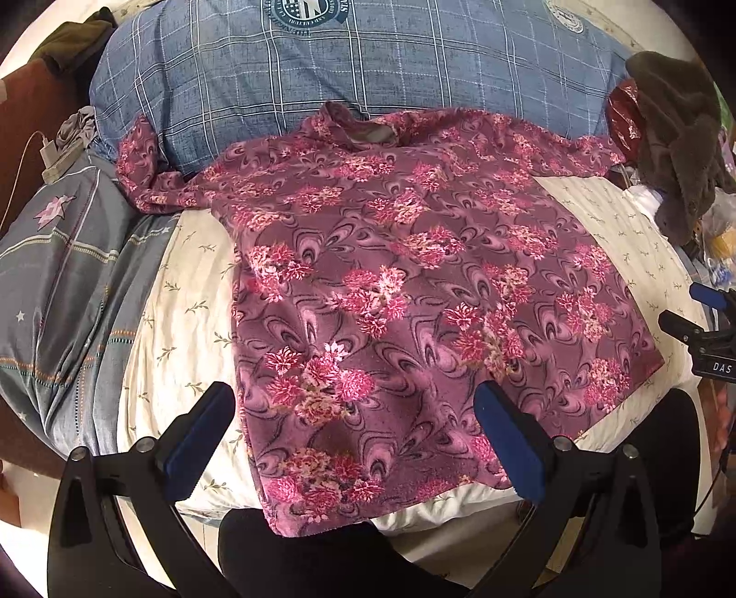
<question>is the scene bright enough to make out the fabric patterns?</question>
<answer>Yes, the lighting is bright enough that the fabric patterns show clearly.</answer>
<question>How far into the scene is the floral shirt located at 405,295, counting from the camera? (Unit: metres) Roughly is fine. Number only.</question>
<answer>0.21</answer>
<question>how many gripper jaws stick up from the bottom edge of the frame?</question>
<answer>There are two, one on the left and one on the right.</answer>
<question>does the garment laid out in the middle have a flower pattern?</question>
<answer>Yes, it has pink flowers printed all over it.</answer>
